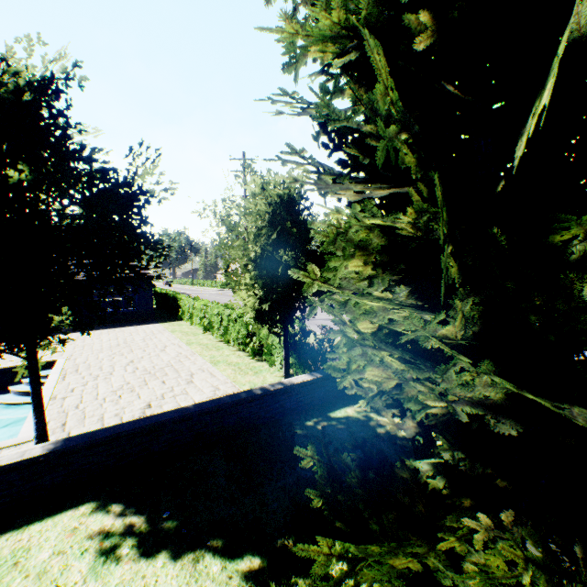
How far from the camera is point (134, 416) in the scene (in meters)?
7.43

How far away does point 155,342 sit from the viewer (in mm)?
15562

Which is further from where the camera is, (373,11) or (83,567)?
(83,567)

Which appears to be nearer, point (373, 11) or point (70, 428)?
point (373, 11)

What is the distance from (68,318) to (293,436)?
21.6 metres

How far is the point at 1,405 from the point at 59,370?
88.3 inches

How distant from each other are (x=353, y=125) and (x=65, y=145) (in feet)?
18.9

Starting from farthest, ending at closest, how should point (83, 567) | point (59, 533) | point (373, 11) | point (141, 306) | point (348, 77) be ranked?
point (141, 306), point (59, 533), point (83, 567), point (348, 77), point (373, 11)

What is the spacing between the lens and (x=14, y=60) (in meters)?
5.38

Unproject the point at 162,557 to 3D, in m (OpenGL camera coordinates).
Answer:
(-1.66, -3.34, -3.72)

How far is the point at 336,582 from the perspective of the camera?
8.82ft

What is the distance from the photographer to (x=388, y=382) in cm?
244

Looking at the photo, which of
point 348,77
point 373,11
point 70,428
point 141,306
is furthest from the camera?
point 141,306

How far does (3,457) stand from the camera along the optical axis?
14.8 feet

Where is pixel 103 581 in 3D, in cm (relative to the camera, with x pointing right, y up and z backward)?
(-223, -338, -344)

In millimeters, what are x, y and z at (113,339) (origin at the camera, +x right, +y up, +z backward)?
(-10161, -2611, -16547)

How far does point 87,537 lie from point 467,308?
219 inches

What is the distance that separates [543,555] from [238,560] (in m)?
3.38

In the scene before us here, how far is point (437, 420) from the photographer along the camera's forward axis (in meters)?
2.62

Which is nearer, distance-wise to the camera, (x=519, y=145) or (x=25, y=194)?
(x=519, y=145)

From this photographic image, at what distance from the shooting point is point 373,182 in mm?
2832

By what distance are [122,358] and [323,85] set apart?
13.5 m

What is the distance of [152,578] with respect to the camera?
3.46m
